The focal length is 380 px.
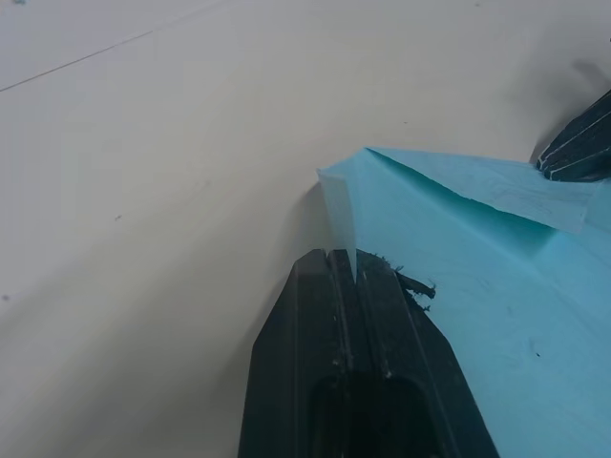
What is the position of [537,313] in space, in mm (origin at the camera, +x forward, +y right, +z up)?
(103, 65, -24)

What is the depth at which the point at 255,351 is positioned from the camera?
65 millimetres

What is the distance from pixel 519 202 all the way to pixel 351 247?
2.67 inches

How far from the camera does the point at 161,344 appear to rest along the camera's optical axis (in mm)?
86

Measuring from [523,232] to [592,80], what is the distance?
13.4cm

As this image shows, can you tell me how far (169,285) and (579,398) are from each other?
0.344 feet

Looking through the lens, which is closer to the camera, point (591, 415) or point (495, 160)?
point (591, 415)

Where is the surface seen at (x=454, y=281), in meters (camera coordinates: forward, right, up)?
(0.104, 0.041, -0.015)

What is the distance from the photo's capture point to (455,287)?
4.04 inches

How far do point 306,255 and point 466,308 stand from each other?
0.158 ft

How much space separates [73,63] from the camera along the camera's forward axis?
144 mm

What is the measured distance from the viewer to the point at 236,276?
98mm

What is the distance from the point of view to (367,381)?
58 millimetres

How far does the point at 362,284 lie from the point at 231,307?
38 mm

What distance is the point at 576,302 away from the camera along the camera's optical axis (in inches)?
4.29

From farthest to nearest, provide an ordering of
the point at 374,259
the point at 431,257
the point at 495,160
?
the point at 495,160 > the point at 431,257 > the point at 374,259

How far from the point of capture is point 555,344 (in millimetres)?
98

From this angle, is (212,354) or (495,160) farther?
(495,160)

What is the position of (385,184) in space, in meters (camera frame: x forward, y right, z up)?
(0.116, 0.024, 0.013)

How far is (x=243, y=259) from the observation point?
0.102m

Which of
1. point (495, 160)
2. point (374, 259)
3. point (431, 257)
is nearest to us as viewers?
point (374, 259)

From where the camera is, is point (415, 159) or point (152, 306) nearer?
point (152, 306)

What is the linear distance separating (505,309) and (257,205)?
7.6 centimetres
